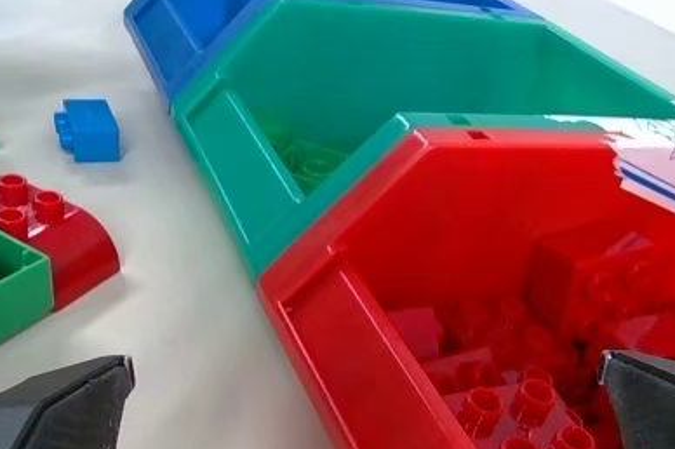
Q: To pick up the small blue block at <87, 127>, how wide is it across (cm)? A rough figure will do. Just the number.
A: 3
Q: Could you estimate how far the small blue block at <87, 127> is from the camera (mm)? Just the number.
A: 293
